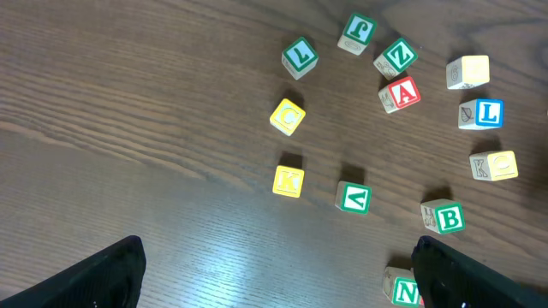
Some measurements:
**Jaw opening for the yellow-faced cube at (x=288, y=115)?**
That'd be about 3.0 cm.

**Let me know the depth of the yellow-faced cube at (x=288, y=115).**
I'd say 30.4 cm.

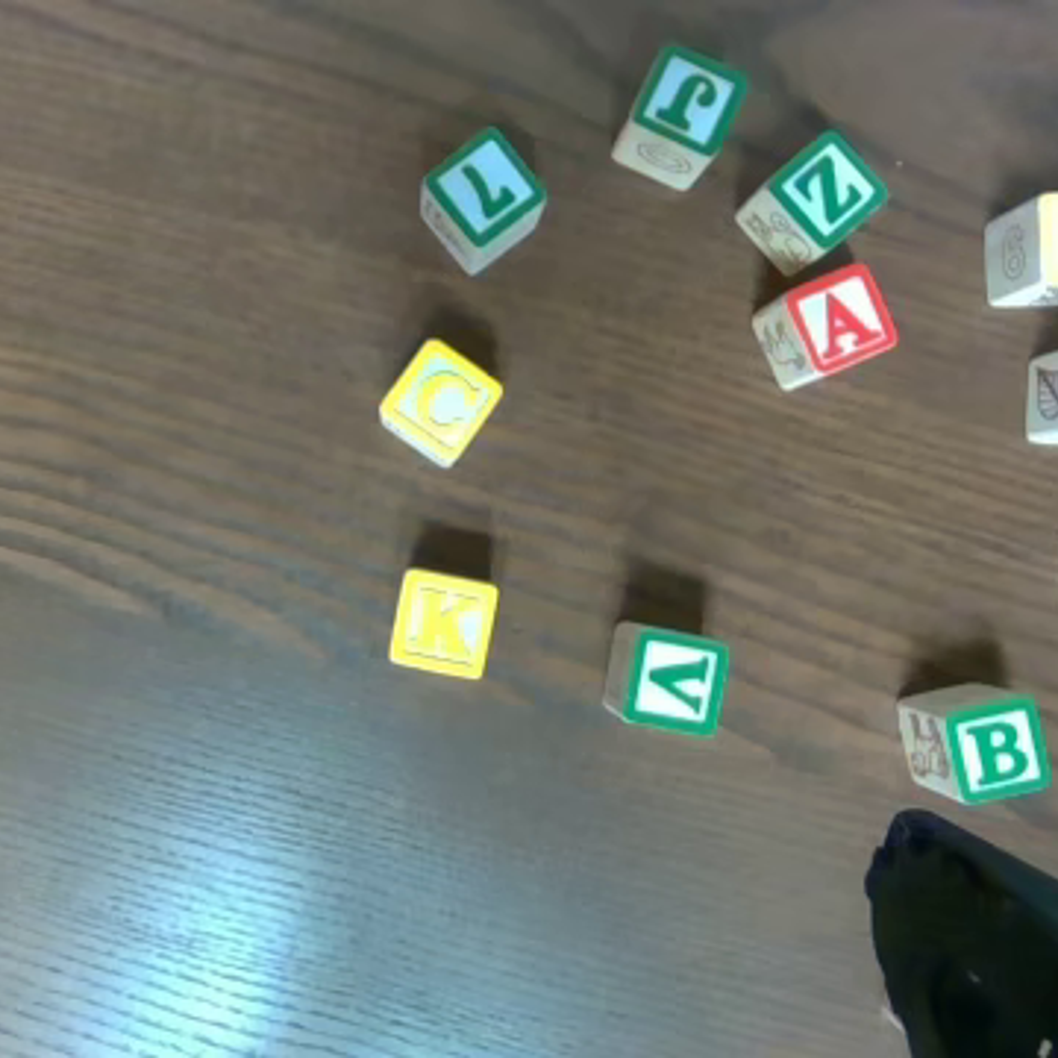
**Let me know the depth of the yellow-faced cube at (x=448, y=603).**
I'd say 30.2 cm.

